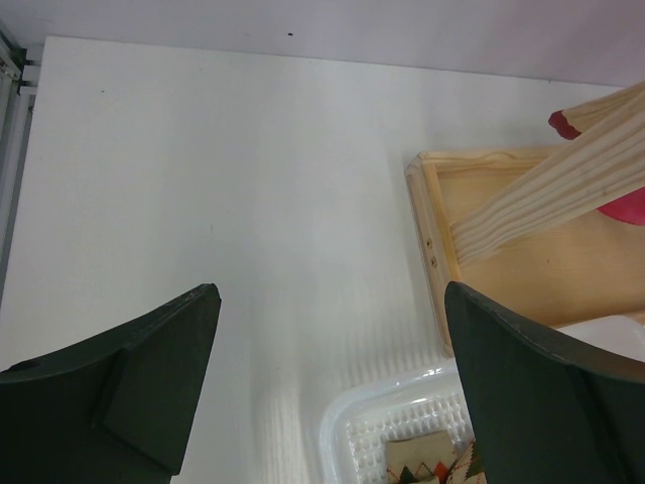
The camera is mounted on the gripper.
Prompt: Please give distance of the point at (x=70, y=179) from the point at (x=224, y=395). In m, please. Format: JSON
Response: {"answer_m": 0.288}

Prompt: Give me the range from the camera to the point at (x=505, y=277). In m, please. Format: JSON
Response: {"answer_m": 0.488}

Prompt: Depth reading at the point at (x=266, y=53) (m)? Format: JSON
Response: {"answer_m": 0.519}

Prompt: distance from the point at (x=48, y=139) to the point at (x=266, y=53) (m)? Format: JSON
Response: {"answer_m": 0.281}

